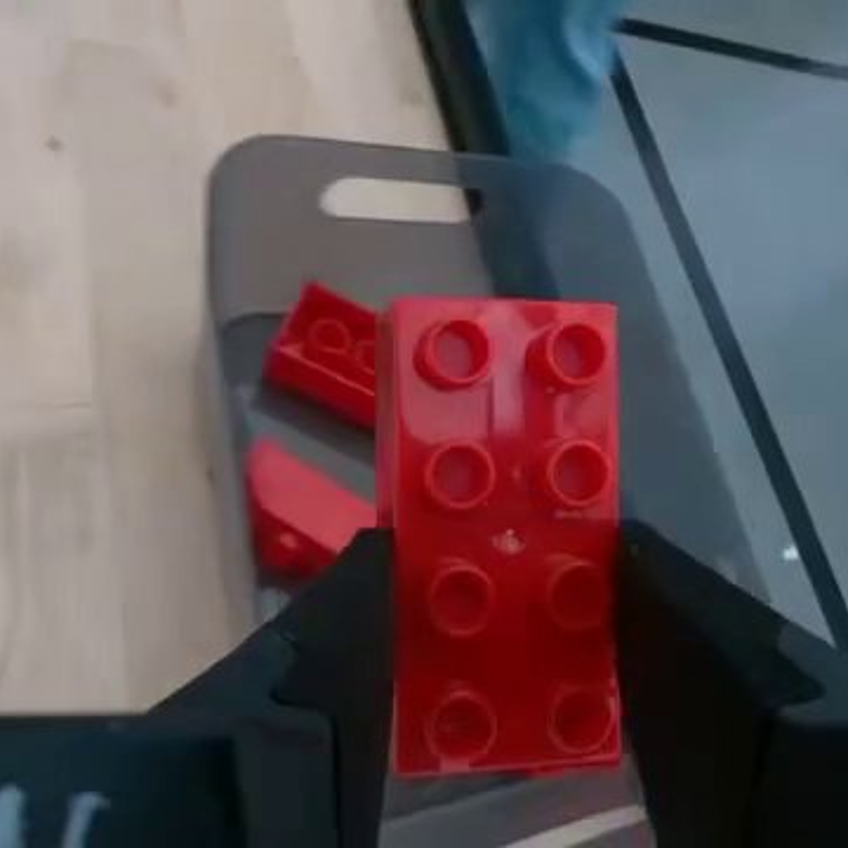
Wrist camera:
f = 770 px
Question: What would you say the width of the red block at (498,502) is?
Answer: Looks like 2.9 cm.

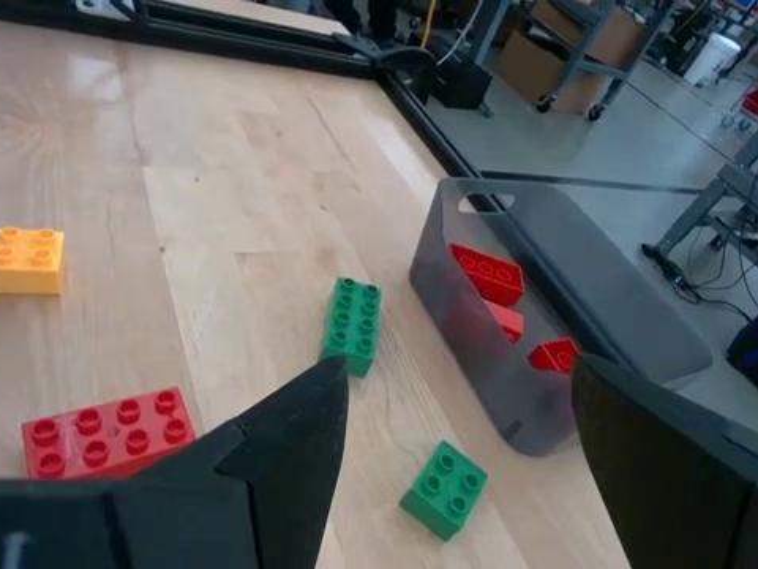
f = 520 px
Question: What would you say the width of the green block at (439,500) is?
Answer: Looks like 3.1 cm.

